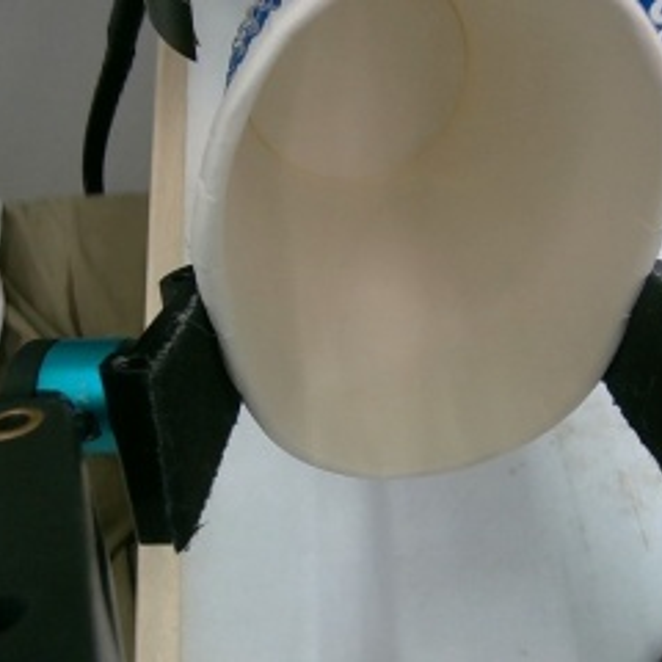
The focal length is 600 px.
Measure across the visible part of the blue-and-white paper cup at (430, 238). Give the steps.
Actual size ≈ 7.2 cm
Opposite edges: (191, 238), (660, 238)
Size in the image = 660 − 191 = 469 px
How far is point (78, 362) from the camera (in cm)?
8.2
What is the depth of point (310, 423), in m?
0.10
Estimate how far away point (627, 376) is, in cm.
10.5
